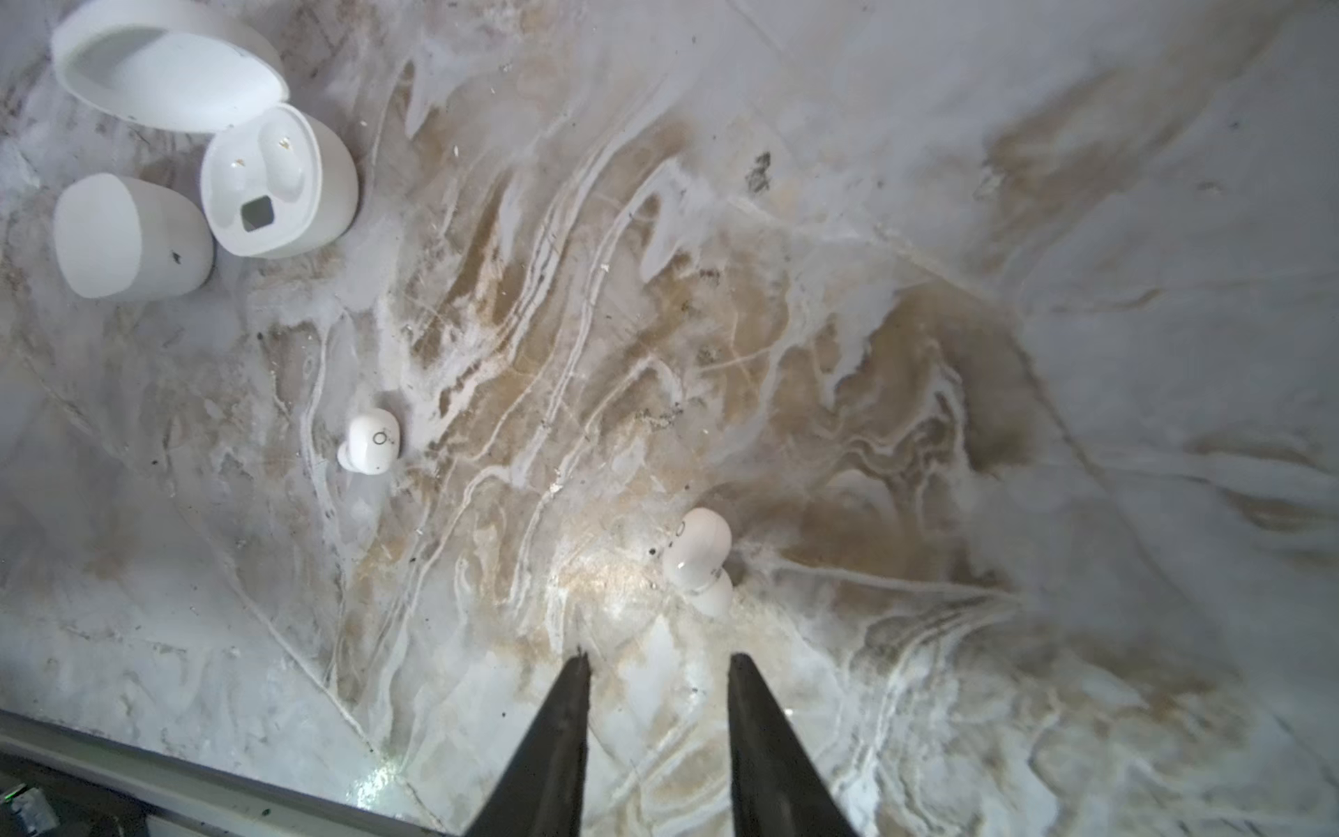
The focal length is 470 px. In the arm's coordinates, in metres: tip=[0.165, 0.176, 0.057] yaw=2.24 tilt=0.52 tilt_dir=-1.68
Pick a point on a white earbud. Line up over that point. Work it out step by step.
White earbud: at (369, 448)
Where the gripper would land: (702, 596)
Offset right in the picture ≈ -0.113 m
Offset up in the picture ≈ 0.031 m
Picture right, in the arm's axes = (cos(yaw), sin(yaw)) = (cos(2.24), sin(2.24)) = (-0.620, 0.784)
Picture up, in the arm's axes = (-sin(yaw), cos(yaw)) = (-0.784, -0.620)
Move = offset right × picture right + offset up × picture up = -0.113 × (-0.620, 0.784) + 0.031 × (-0.784, -0.620) = (0.046, -0.108) m
New position = tip + move = (0.165, 0.176) + (0.046, -0.108) = (0.211, 0.068) m
Distance to move = √(0.046² + (-0.108)²) = 0.117 m
Already lined up (within 0.02 m)? 0.117 ≥ 0.02, so no
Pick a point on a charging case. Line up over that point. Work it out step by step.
Charging case: at (174, 68)
Where the gripper would land: (702, 596)
Offset right in the picture ≈ -0.153 m
Offset up in the picture ≈ 0.139 m
Picture right, in the arm's axes = (cos(yaw), sin(yaw)) = (cos(2.24), sin(2.24)) = (-0.620, 0.784)
Picture up, in the arm's axes = (-sin(yaw), cos(yaw)) = (-0.784, -0.620)
Move = offset right × picture right + offset up × picture up = -0.153 × (-0.620, 0.784) + 0.139 × (-0.784, -0.620) = (-0.014, -0.206) m
New position = tip + move = (0.165, 0.176) + (-0.014, -0.206) = (0.151, -0.030) m
Distance to move = √((-0.014)² + (-0.206)²) = 0.206 m
Already lined up (within 0.02 m)? 0.206 ≥ 0.02, so no
